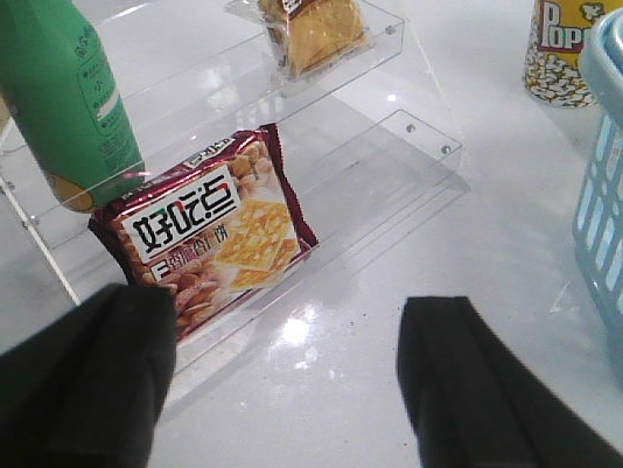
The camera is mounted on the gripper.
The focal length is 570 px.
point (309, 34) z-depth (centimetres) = 45.1
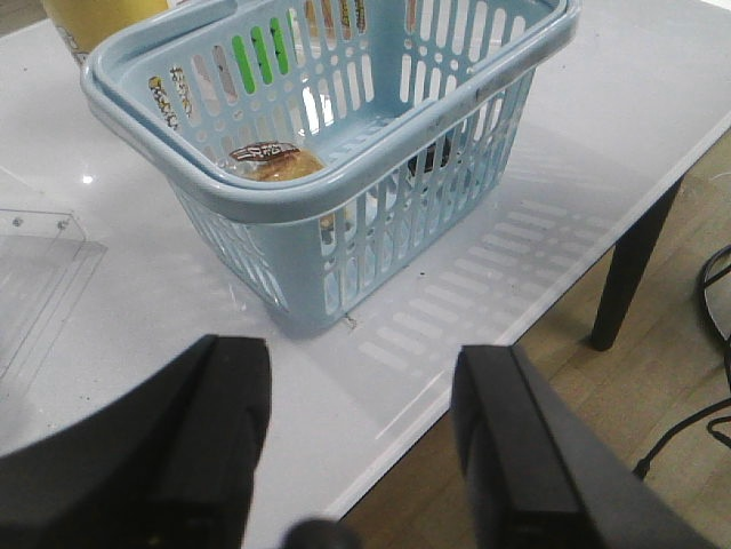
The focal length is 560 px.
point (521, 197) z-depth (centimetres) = 53.2
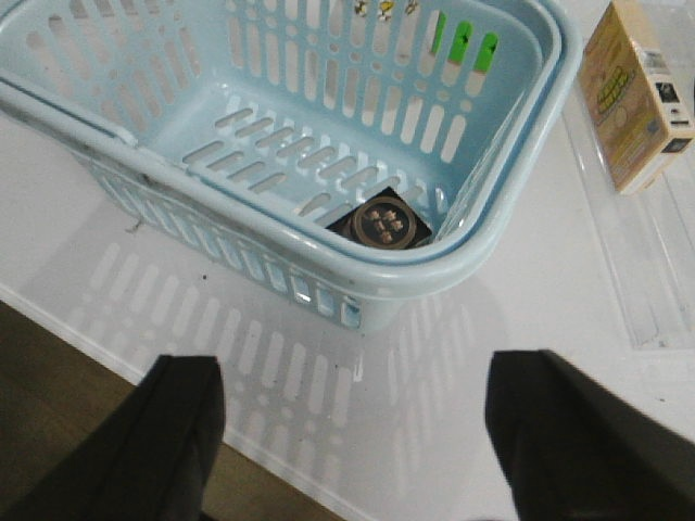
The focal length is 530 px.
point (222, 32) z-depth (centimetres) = 46.3
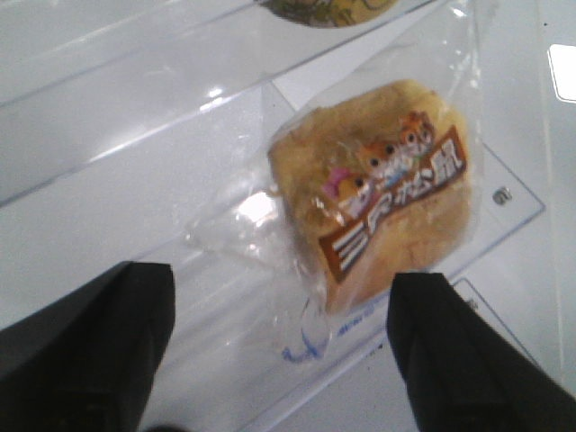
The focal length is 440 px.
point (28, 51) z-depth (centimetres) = 38.7
